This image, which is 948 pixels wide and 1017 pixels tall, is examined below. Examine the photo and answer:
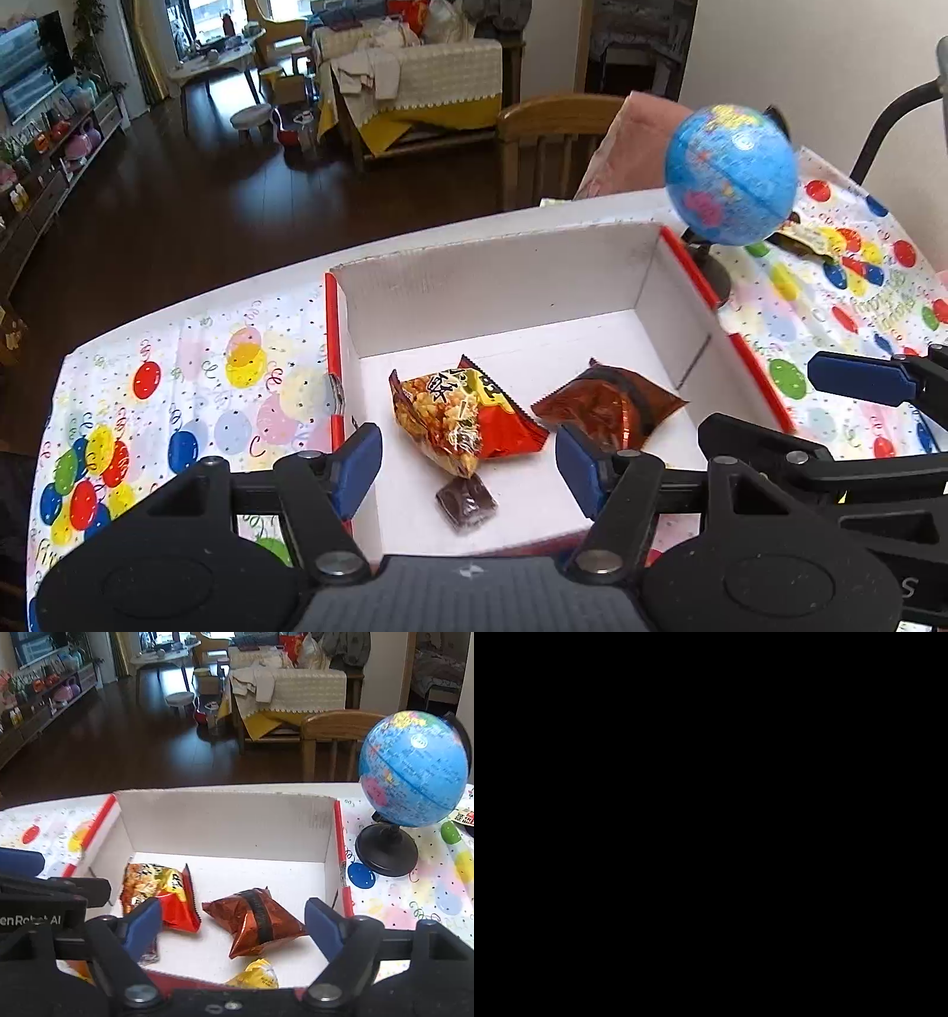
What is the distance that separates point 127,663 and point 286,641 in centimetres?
294.9

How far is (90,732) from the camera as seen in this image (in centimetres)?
267.7

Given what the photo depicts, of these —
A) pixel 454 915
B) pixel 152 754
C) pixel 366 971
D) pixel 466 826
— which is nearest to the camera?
pixel 366 971

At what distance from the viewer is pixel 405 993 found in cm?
5.0

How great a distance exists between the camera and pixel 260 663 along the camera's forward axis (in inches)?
75.00

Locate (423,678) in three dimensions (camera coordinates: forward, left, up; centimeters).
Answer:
(256.4, -192.9, 152.5)

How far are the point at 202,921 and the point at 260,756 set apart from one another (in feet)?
6.039

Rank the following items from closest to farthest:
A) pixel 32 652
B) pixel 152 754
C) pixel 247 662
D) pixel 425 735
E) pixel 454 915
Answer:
1. pixel 425 735
2. pixel 454 915
3. pixel 247 662
4. pixel 152 754
5. pixel 32 652

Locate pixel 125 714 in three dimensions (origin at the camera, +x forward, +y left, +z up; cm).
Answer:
(294.5, 114.7, 114.6)

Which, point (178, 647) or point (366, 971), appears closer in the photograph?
point (366, 971)

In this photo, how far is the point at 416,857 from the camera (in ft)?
1.283

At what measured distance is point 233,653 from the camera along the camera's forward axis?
2309mm

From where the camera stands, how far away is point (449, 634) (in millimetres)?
3138

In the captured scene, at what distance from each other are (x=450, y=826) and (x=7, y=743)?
2.970 m

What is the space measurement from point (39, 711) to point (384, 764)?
10.845 ft

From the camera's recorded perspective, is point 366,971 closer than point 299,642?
Yes

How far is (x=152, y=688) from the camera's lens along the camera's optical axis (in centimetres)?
351.5

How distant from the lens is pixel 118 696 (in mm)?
3472

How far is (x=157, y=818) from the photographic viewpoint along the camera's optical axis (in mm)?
393

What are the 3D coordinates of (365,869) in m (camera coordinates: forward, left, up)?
(0.393, -0.173, -0.060)

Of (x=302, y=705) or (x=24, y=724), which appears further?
(x=24, y=724)

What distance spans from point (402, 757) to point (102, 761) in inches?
92.51

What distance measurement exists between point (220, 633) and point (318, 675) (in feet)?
10.505
